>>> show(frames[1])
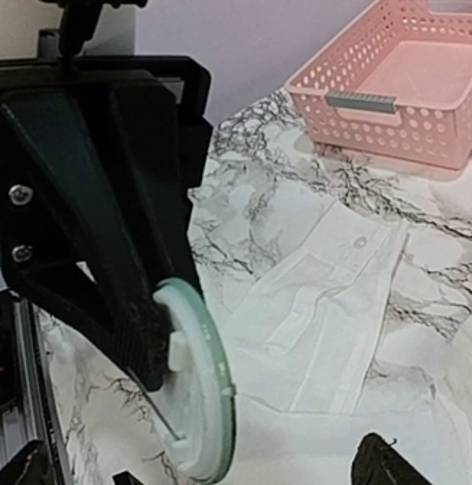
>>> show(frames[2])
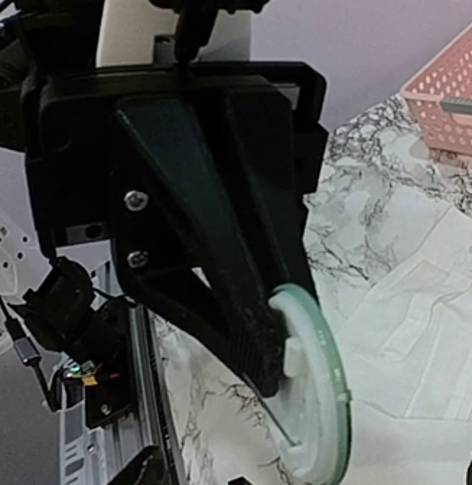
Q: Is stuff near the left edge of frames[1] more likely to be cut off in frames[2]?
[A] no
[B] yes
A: [A] no
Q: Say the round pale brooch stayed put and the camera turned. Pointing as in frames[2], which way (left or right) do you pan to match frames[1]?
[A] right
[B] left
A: [A] right
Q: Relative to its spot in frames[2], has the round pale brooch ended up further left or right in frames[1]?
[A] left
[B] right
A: [A] left
